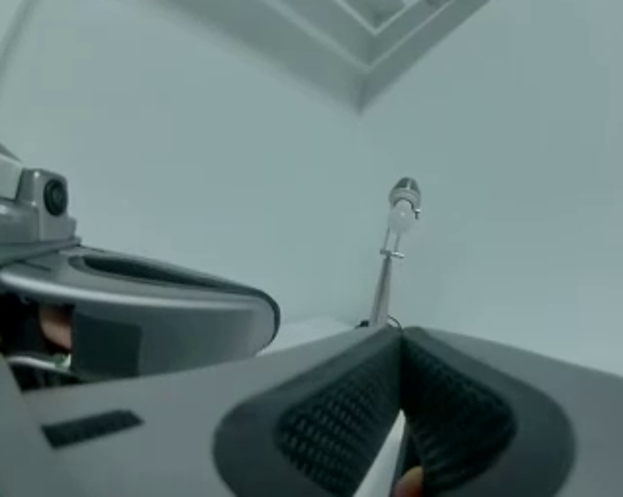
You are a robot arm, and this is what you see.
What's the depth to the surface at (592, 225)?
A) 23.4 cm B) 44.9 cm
B)

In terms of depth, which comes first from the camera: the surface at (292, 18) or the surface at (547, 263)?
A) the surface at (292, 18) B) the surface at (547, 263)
B)

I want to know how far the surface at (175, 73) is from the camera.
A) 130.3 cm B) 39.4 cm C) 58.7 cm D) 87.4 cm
C)

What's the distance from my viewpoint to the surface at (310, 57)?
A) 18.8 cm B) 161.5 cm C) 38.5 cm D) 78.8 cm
D)

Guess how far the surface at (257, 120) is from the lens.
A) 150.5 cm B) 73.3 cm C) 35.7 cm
B)

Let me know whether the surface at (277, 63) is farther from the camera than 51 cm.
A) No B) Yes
B)

